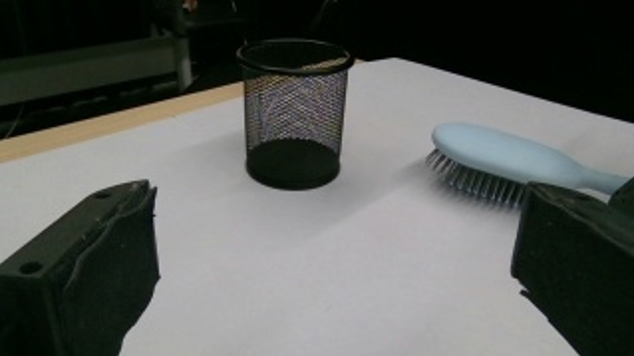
1. Is the cup at x=295, y=114's width under 1 inch? Reply YES or NO.
NO
2. How big is the cup at x=295, y=114 along its longest side in inches? Round it.
about 5 inches
3. Camera-to-cup at x=295, y=114 range in inches? Round it.
about 12 inches
4. How far does the camera sit from the brush at x=501, y=164 in inches? Round it.
about 13 inches
